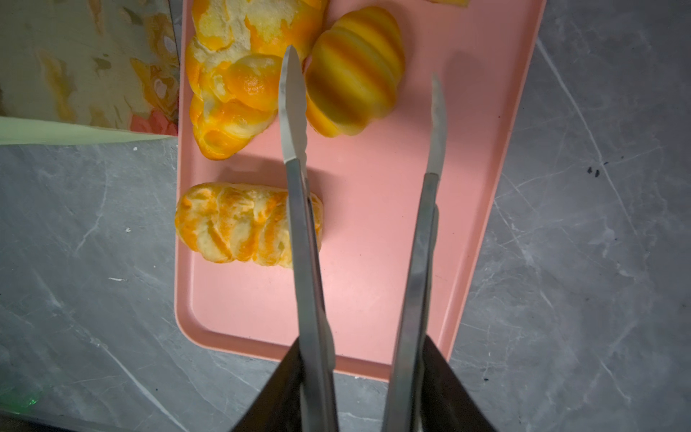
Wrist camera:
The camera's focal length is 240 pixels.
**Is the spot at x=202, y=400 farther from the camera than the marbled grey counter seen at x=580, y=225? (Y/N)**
Y

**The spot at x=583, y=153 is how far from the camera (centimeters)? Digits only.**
21.2

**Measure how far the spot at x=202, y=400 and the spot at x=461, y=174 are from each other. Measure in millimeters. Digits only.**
350

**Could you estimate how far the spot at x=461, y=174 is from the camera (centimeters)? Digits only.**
21.4

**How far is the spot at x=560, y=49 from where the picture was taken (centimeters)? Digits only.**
19.8

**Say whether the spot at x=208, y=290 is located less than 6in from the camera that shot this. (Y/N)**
N

